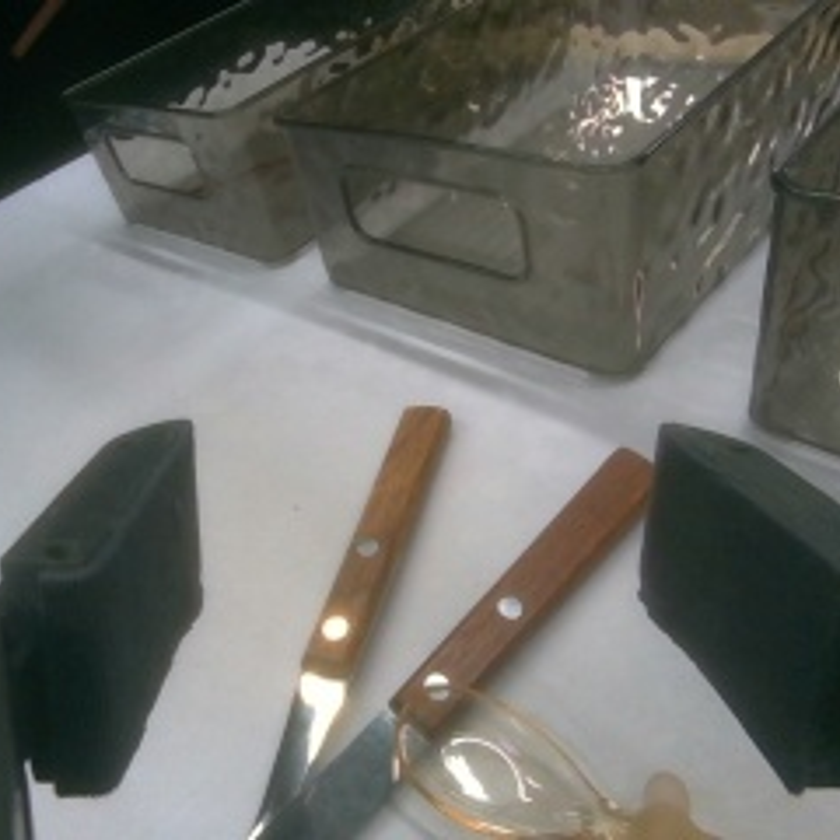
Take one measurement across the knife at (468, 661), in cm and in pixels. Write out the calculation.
Actual size ≈ 1.3 cm
Endpoints: (444, 639), (485, 677)
Size in pixels = √((485 − 444)² + (677 − 639)²) = 56 px
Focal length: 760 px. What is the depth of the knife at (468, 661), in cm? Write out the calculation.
Depth = focal length × actual size / size in pixels = 760 × 1.3 / 56 = 17.6 cm
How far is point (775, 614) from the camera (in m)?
0.07
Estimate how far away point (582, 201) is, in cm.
21.3
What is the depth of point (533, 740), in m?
0.17
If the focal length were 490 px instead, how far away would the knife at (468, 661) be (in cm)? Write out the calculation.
Depth = focal length × actual size / size in pixels = 490 × 1.3 / 56 = 11.4 cm
